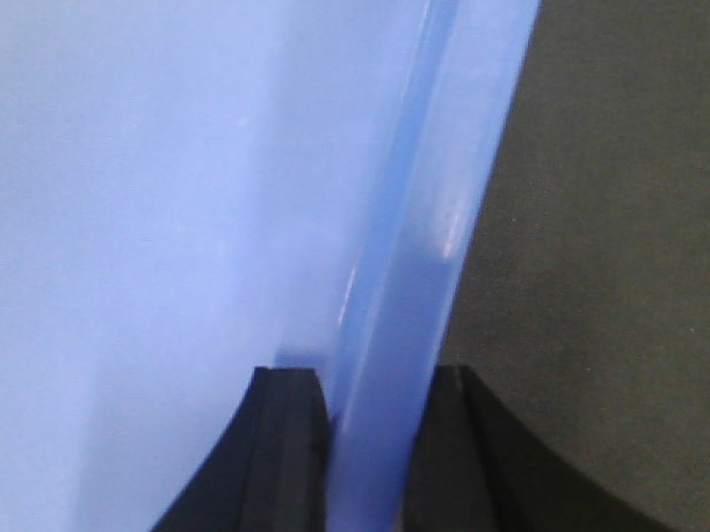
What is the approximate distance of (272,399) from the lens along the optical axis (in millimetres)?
98

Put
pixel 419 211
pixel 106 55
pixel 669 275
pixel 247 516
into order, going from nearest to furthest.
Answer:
pixel 247 516, pixel 419 211, pixel 106 55, pixel 669 275

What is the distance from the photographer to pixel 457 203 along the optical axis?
0.104 metres

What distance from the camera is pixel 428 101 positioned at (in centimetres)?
11.6

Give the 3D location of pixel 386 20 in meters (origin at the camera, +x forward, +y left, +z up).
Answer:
(0.143, -0.008, 0.062)

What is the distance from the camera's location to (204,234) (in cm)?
14.8

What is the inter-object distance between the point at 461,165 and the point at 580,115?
0.326 metres

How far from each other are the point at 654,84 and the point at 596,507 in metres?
0.395

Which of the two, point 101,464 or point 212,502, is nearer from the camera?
point 212,502

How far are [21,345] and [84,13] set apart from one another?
0.086 m

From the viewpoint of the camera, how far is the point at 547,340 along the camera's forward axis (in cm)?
35.0

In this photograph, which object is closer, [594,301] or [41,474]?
[41,474]

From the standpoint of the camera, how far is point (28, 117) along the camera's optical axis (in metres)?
0.147

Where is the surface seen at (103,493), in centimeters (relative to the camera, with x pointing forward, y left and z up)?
(15.2, 6.5, -5.9)

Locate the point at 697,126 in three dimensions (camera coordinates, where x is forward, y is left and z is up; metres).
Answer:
(0.376, -0.224, 0.091)

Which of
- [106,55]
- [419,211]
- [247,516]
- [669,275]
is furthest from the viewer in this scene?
[669,275]

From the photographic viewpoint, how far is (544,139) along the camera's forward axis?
0.387 metres

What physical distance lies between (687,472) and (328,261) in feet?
0.819

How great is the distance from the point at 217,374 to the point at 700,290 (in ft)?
1.007

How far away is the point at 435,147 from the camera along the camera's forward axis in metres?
0.105

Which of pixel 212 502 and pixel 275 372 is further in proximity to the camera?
pixel 275 372

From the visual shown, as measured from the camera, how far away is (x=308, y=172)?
0.483 ft

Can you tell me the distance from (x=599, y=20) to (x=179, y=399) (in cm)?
39.8
